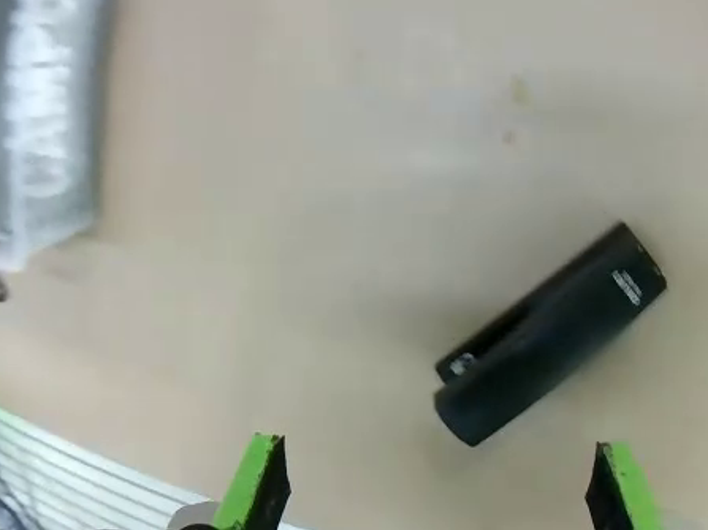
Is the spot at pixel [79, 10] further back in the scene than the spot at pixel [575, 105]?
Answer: Yes.
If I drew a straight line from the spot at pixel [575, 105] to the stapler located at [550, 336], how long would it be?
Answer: Roughly 105 millimeters.
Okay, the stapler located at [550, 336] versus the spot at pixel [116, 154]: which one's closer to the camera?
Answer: The stapler located at [550, 336].
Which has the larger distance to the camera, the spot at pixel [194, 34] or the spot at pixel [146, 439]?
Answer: The spot at pixel [146, 439].
